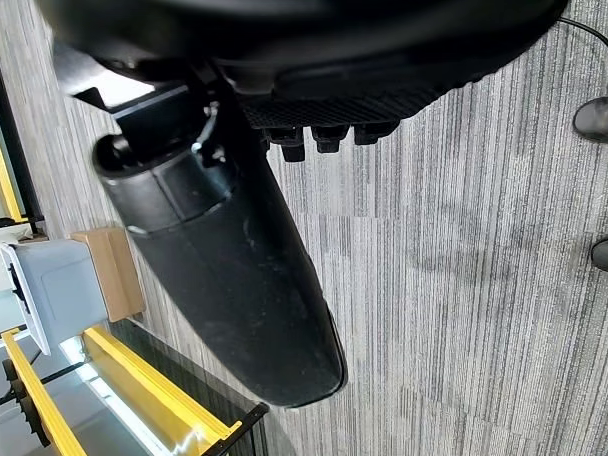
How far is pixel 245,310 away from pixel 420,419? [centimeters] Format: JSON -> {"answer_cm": 92.1}
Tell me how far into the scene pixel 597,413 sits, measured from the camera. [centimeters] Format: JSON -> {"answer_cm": 57.7}
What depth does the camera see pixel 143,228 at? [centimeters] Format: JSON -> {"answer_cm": 6.8}
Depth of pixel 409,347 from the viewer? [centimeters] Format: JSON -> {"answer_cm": 77.3}
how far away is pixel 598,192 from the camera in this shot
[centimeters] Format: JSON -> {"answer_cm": 51.2}
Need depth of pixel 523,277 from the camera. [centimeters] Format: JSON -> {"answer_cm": 60.3}
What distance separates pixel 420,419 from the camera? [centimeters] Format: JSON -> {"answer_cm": 79.7}
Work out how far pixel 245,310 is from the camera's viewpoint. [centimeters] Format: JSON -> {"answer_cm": 8.1}
